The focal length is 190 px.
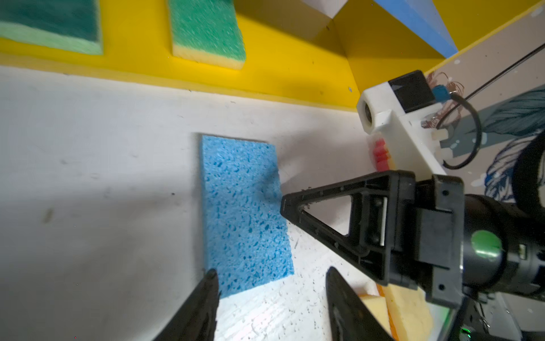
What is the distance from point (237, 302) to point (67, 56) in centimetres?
20.9

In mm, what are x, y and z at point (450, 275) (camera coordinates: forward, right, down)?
(101, 95, 54)

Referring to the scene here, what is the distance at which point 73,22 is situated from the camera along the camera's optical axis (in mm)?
124

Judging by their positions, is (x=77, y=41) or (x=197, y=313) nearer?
(x=197, y=313)

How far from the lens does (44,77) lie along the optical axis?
132 millimetres

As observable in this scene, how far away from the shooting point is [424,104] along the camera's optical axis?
0.483 ft

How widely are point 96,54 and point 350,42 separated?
378 mm

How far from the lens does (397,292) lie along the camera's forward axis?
236mm

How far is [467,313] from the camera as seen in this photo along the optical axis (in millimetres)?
336

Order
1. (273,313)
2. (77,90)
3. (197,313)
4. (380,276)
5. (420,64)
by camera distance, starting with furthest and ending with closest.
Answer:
(420,64), (273,313), (77,90), (380,276), (197,313)

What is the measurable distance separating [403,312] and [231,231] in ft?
0.762

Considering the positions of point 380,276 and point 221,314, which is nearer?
point 380,276

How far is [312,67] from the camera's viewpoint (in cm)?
30.0

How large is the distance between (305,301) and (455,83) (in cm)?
63.0

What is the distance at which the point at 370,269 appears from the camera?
4.82 inches

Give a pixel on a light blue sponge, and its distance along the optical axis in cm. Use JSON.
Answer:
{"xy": [245, 206], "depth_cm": 17.0}

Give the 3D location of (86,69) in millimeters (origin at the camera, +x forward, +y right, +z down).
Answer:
(140, -135, -67)

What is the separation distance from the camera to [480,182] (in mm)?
484
